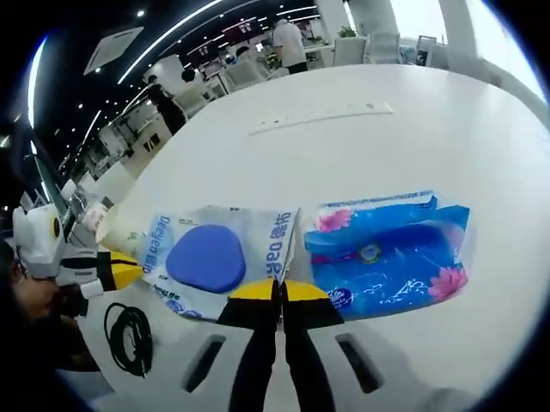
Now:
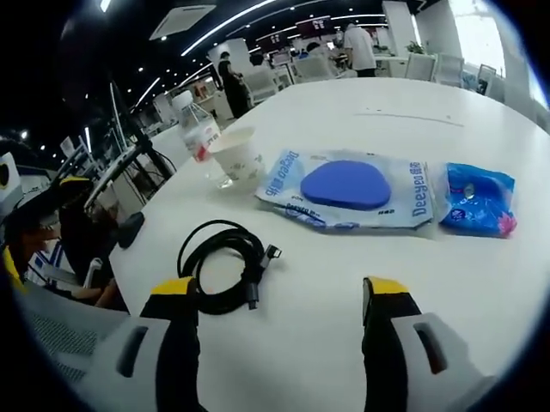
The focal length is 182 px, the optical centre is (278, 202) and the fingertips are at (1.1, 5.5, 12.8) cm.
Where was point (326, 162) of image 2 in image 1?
[191, 228]
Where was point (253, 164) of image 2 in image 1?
[129, 243]
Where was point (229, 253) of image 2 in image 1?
[128, 334]
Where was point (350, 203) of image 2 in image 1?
[201, 286]
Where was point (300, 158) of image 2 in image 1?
[171, 223]
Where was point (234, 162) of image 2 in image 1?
[113, 246]
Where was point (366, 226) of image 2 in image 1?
[208, 318]
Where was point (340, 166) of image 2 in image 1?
[201, 233]
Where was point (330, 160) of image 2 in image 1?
[195, 225]
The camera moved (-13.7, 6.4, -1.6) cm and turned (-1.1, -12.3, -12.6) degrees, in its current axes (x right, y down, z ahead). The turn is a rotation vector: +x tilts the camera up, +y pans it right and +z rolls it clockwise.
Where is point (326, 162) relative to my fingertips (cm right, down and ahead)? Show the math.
Same point in image 1: (191, 228)
Lens distortion: too large to triangulate
Estimated depth ≈ 24.7 cm
Right of the camera ≈ 6.9 cm
Down from the camera ≈ -5.7 cm
From the fingertips = (right, down, depth) - fingertips = (6.9, -5.7, 24.7) - (1.1, 5.5, 12.8) = (5.8, -11.2, 11.9) cm
Is that point where the fingertips would close? no
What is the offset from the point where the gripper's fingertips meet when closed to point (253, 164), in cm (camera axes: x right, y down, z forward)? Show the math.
Same point in image 1: (129, 243)
Lens distortion: too large to triangulate
Estimated depth ≈ 24.5 cm
Right of the camera ≈ -3.3 cm
Down from the camera ≈ -5.3 cm
From the fingertips = (right, down, depth) - fingertips = (-3.3, -5.3, 24.5) - (1.1, 5.5, 12.8) = (-4.4, -10.8, 11.7) cm
Is that point where the fingertips would close? no
